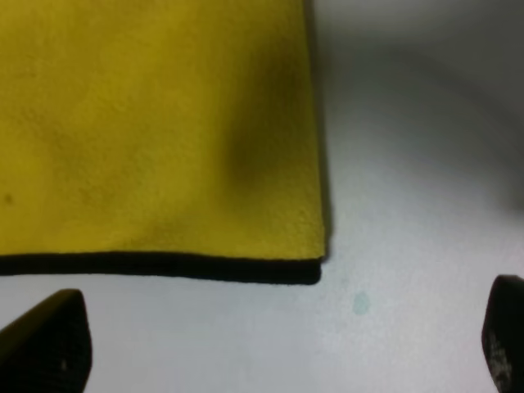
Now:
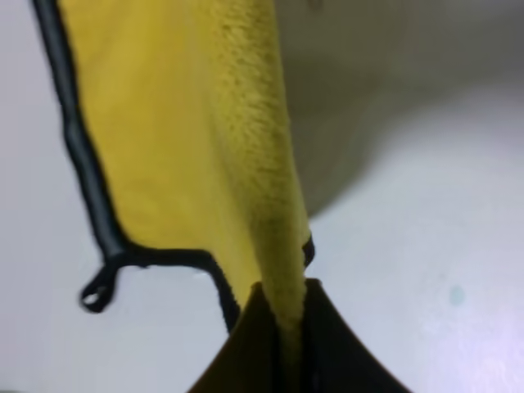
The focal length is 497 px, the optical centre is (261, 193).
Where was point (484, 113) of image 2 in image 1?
[388, 102]
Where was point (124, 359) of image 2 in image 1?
out of view
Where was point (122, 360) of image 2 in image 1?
out of view
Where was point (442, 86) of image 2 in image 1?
[339, 67]
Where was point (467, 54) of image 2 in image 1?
[369, 27]
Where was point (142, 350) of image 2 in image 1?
out of view
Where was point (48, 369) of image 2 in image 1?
out of view
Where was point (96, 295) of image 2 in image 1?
out of view
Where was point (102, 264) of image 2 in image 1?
out of view
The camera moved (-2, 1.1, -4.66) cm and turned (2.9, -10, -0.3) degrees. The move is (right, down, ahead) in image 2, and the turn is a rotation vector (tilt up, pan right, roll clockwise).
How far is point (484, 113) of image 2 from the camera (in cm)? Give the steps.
In image 1: (388, 102)
Lens distortion: small
Corrected for the turn = (388, 102) rotated by (-2.9, 10, 0.3) degrees = (485, 124)
Disparity in y = 124 - 113 = 11 px
Pixels from centre = 124 - 193 = -69 px
Depth = (focal length × move down - pixels from centre × move ahead) / disparity = (497 × 1.1 - (-69) × (-4.66)) / 11 = (546.7 - 321.54) / 11 = 225.16 / 11 = 20.5 cm
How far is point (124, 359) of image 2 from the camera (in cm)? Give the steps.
In image 1: out of view, so can't triangulate
Depth ≈ 35.4 cm
